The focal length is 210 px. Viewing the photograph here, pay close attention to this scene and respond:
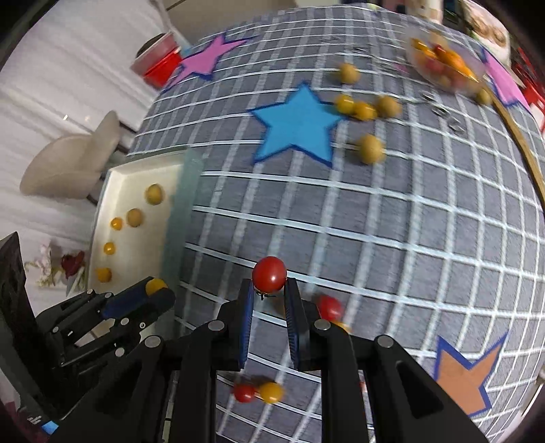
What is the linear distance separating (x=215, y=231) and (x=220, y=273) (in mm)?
44

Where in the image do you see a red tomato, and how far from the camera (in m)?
(268, 274), 0.115 m

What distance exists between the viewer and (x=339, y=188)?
0.176m

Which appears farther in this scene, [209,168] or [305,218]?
[209,168]

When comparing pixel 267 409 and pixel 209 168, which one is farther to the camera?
pixel 209 168

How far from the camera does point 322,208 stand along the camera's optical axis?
17.8 cm

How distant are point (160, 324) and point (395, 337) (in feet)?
0.727

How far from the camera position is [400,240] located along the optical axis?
5.83 inches

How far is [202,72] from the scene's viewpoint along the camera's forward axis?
0.305 m

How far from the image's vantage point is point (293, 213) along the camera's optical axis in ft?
0.610

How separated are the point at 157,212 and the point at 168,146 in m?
0.112

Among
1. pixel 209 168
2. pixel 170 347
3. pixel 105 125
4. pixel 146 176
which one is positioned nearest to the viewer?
pixel 170 347

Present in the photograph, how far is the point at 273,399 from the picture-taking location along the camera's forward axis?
142mm

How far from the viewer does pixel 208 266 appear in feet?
0.679

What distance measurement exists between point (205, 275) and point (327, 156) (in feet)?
0.556

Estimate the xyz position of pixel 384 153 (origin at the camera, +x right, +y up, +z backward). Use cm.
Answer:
(11.0, 7.5, -16.5)

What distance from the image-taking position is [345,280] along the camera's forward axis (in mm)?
159

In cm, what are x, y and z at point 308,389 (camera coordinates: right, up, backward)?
(3.7, -14.1, -14.7)
